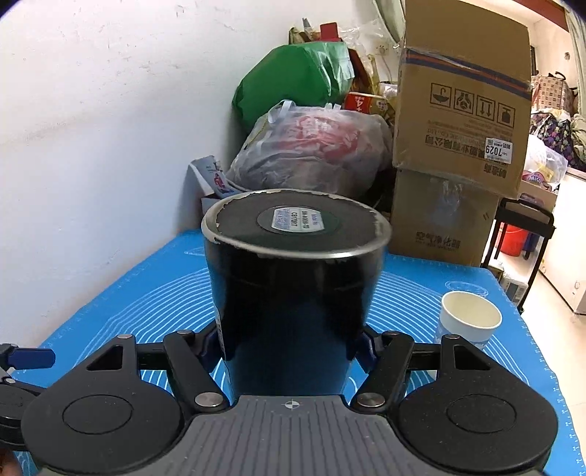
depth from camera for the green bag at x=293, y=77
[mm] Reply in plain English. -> Maybe 567mm.
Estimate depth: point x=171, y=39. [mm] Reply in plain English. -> Its depth is about 372mm.
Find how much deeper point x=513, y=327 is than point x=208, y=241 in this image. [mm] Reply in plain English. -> Depth difference is 236mm.
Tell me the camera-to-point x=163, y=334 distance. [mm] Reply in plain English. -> 294mm.
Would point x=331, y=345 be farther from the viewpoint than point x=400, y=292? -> No.
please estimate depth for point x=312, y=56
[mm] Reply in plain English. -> 545mm or so.
